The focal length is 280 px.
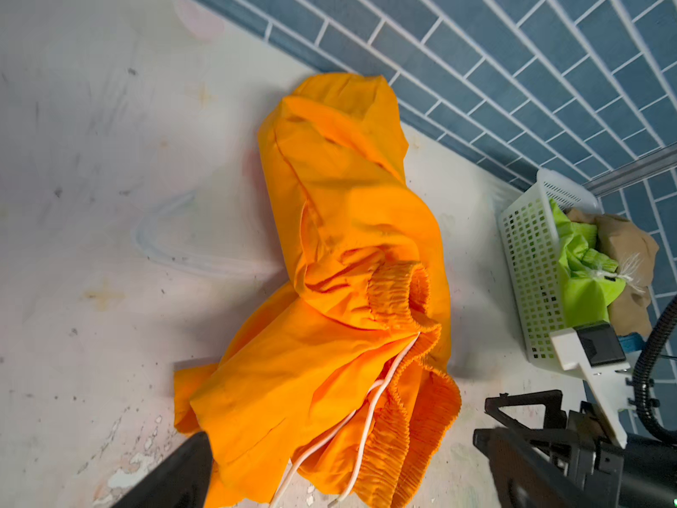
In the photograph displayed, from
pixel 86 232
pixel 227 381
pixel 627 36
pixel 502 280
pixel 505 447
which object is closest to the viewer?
pixel 505 447

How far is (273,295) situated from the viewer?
28.6 cm

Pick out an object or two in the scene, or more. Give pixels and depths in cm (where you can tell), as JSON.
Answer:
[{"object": "cord", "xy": [368, 418]}, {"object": "green shorts", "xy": [583, 290], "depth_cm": 37.9}, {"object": "orange shorts", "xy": [340, 263], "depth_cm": 27.0}, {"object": "basket", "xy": [526, 263], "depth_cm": 48.9}]

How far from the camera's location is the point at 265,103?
37.7cm

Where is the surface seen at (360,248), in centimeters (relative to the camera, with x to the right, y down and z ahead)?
(2.2, -0.4, 28.1)

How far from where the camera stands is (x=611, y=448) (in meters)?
0.208

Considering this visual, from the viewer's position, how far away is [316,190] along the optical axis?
28.5 centimetres

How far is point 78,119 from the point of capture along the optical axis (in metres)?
0.266

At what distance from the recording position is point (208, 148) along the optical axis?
12.55 inches

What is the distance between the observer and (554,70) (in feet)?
1.443

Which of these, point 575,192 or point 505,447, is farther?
point 575,192

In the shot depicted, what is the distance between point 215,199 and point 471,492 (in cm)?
46.9

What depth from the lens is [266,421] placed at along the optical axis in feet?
0.680

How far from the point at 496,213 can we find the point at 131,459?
667 mm

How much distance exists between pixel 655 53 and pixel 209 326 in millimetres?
679

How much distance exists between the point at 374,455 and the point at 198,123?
36.5 cm

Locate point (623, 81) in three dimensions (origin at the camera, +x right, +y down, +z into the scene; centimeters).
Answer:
(45.0, -25.4, 44.8)

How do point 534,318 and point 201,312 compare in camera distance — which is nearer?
point 201,312
